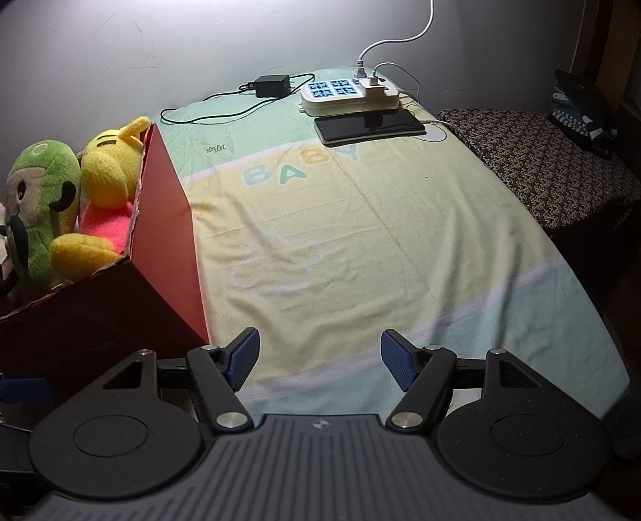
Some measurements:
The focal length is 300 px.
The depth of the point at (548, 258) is 278 mm.
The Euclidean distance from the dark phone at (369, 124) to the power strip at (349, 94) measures 75 mm.
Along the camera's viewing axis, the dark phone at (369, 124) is 428 mm out.
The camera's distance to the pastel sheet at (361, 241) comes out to 304 mm.
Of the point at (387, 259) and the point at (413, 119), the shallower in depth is the point at (387, 259).
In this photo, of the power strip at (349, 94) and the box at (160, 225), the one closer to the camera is the box.
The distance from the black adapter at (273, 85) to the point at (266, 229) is 365 mm.
